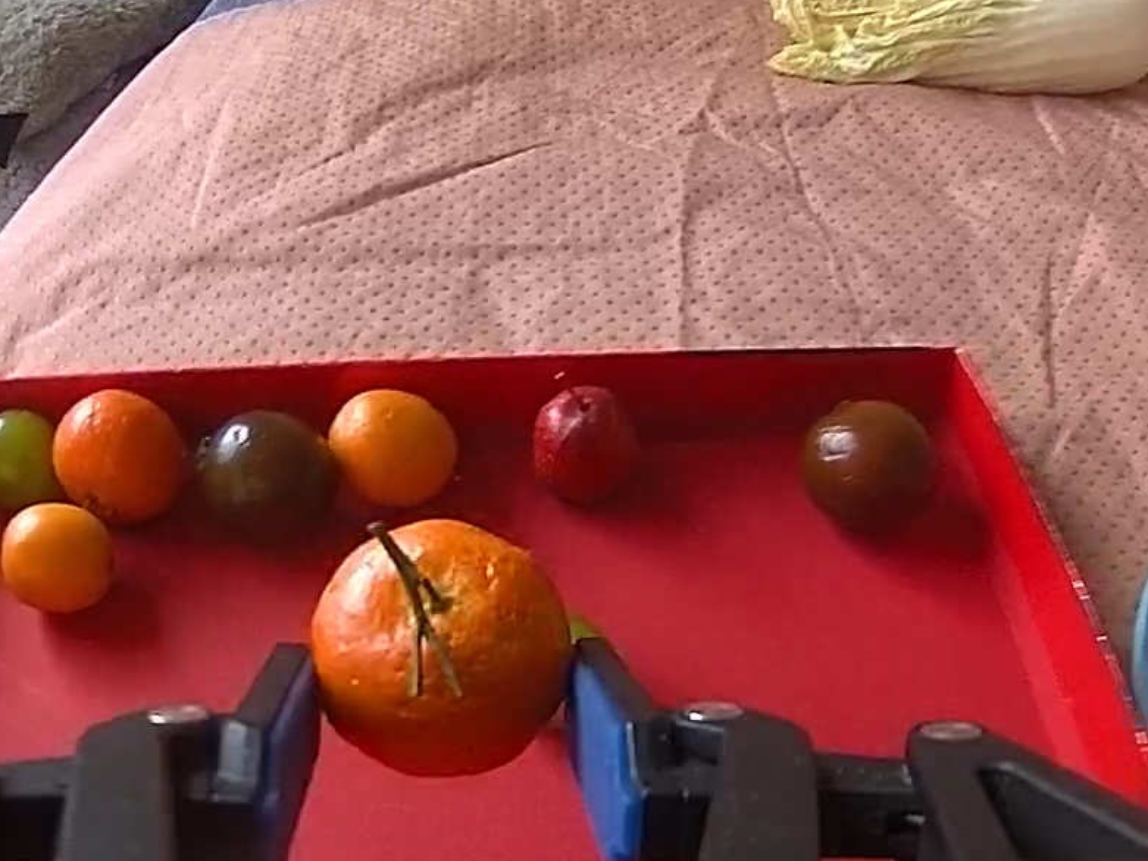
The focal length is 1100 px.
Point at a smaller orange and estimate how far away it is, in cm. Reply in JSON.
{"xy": [119, 456], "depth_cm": 30.2}
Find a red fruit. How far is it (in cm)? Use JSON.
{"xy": [584, 442], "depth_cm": 30.3}
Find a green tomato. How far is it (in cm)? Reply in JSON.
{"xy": [13, 475], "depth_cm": 31.2}
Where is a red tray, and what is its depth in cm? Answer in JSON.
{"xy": [715, 575], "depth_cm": 29.5}
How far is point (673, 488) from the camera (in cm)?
31.9
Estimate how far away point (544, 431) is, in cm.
30.9
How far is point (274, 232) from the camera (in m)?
0.42
